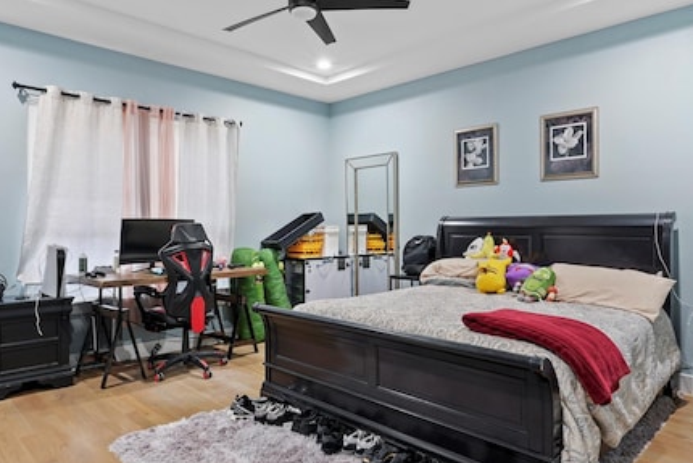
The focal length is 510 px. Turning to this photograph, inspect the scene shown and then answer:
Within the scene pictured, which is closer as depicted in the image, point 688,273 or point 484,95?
point 688,273

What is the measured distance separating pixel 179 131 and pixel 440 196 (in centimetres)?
264

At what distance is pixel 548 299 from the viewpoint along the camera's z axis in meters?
3.46

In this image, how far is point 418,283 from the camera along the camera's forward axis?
5.09 m

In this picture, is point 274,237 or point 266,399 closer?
point 266,399

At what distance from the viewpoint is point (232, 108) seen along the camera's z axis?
17.7 ft

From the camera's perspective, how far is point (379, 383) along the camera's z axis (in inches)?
107

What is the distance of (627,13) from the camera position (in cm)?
373

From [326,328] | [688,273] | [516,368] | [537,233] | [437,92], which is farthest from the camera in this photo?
[437,92]

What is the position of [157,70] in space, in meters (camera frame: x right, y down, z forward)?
(-1.79, -1.52, 4.82)

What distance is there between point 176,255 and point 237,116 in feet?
6.99

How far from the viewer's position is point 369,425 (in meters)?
2.72

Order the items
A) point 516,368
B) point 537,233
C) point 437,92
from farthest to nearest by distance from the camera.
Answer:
point 437,92 > point 537,233 > point 516,368

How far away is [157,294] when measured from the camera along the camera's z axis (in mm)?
3989

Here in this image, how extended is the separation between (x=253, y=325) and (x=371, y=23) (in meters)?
3.01

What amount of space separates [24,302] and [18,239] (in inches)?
26.5

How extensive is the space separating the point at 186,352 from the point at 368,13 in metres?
3.10

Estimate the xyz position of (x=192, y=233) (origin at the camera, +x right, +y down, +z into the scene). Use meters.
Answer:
(-1.21, 0.01, 4.01)

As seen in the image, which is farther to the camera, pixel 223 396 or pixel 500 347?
pixel 223 396

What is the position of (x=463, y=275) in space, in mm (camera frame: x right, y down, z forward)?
(964, 357, 4171)

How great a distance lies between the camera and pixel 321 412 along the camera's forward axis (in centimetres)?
299

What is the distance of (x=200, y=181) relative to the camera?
16.5 feet

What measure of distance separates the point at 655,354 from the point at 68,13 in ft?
15.2
